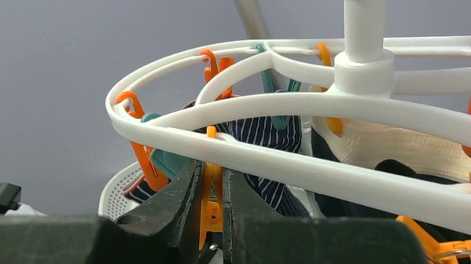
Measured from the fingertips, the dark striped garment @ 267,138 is 5.3cm away.
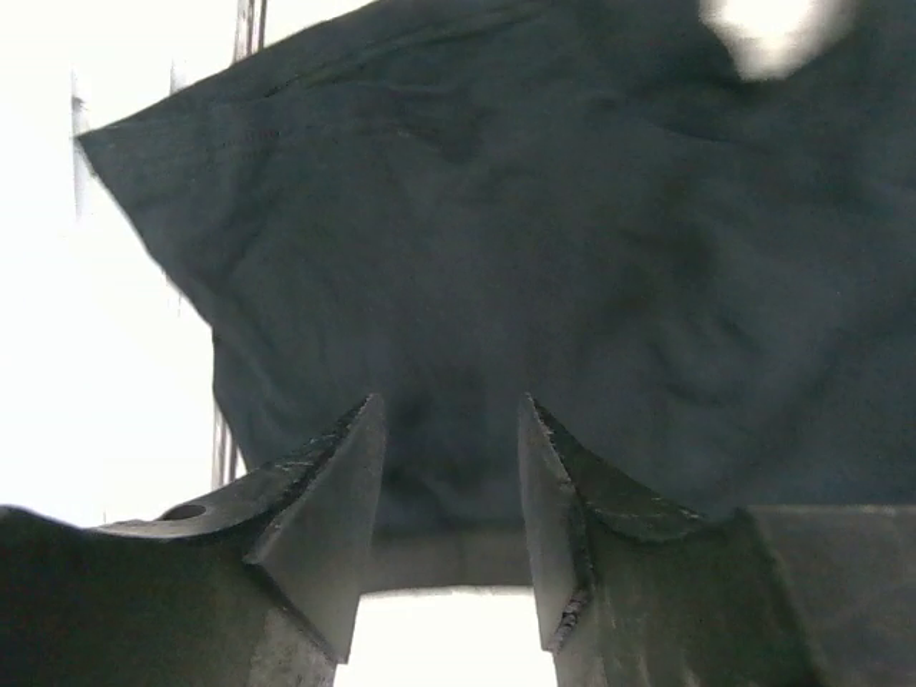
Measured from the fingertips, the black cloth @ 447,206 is 6.8cm away.
